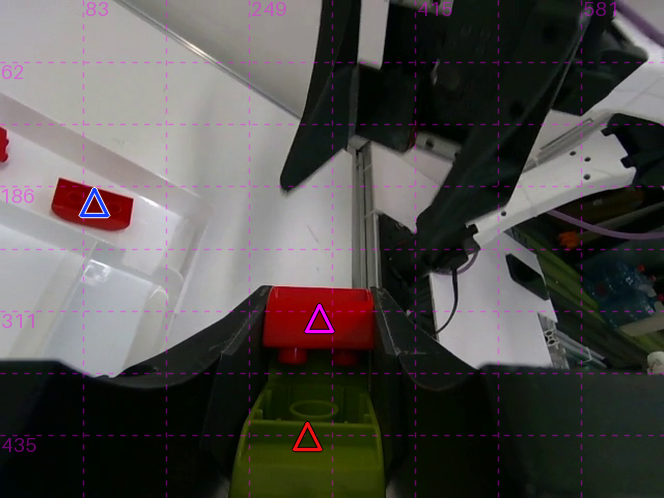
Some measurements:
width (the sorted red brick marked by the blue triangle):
1.4 inches
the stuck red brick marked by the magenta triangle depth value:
4.6 inches
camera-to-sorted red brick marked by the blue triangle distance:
14.7 inches
